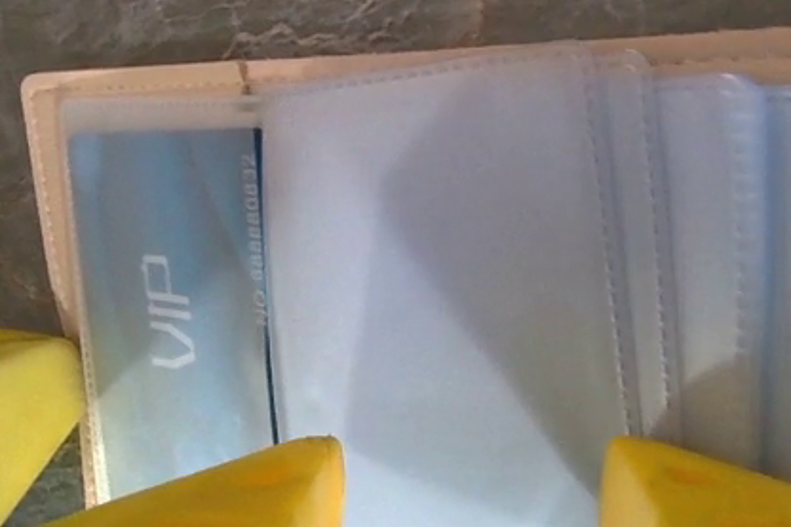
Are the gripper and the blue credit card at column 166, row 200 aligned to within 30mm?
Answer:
Nope.
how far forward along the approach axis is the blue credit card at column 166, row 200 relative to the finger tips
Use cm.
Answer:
Roughly 4.4cm.
